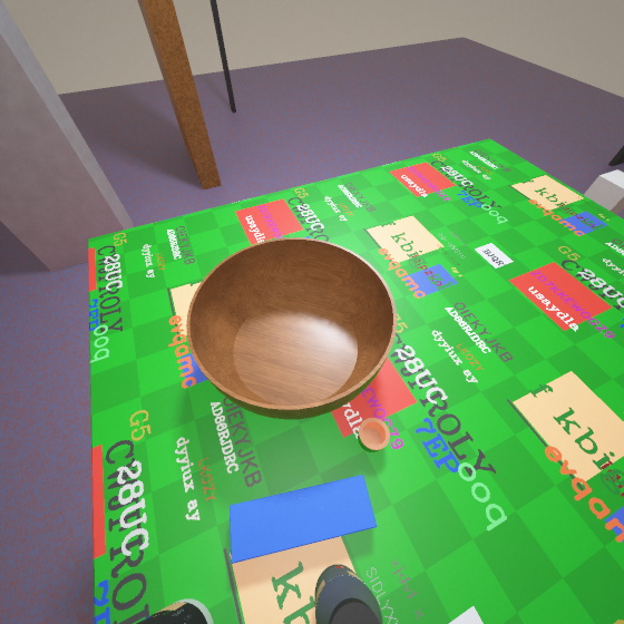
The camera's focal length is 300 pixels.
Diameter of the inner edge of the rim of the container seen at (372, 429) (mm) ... 25 mm
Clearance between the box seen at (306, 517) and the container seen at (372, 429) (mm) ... 26 mm
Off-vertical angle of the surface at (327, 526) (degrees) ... 90 degrees
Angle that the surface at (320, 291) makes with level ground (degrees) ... 53 degrees
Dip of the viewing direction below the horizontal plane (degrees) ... 54 degrees
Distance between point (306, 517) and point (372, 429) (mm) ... 113 mm
